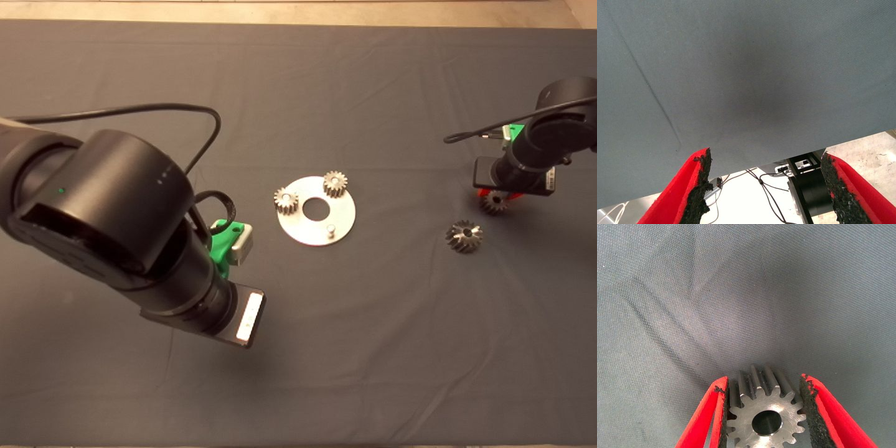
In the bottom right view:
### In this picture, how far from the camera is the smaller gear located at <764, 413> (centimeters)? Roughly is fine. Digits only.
9

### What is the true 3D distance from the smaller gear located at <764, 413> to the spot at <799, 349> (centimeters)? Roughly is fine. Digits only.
4

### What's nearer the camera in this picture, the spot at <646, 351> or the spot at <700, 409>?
spot at <700, 409>

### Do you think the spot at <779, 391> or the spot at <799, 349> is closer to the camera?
spot at <779, 391>

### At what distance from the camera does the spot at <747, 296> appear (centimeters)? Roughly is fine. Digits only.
10

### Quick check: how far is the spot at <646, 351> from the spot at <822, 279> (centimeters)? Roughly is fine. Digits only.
11

